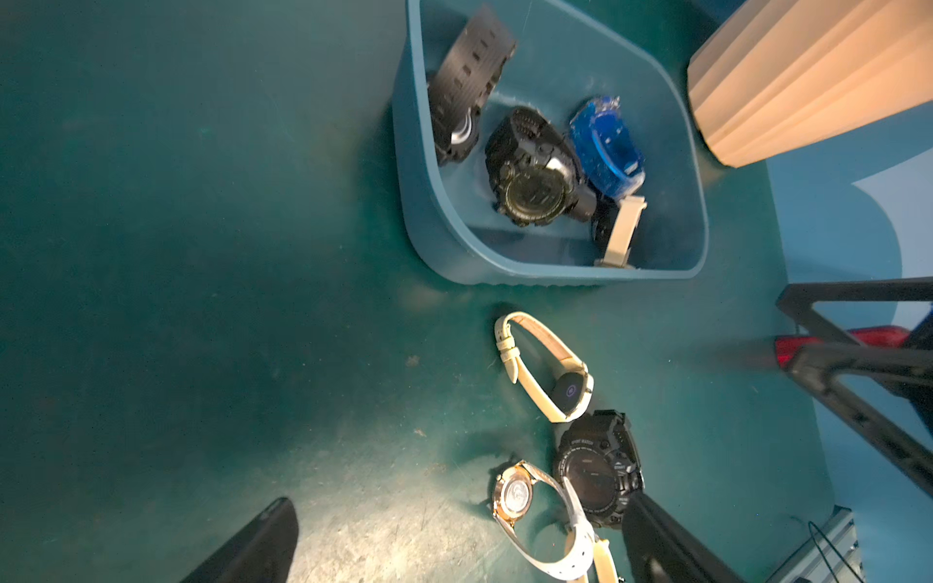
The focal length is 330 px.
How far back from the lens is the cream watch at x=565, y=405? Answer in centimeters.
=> 22.0 cm
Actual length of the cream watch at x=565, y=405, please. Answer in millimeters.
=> 78 mm
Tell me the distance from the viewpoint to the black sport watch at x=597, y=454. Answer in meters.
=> 0.207 m
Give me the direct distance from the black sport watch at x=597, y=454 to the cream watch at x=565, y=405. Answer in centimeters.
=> 3.3 cm
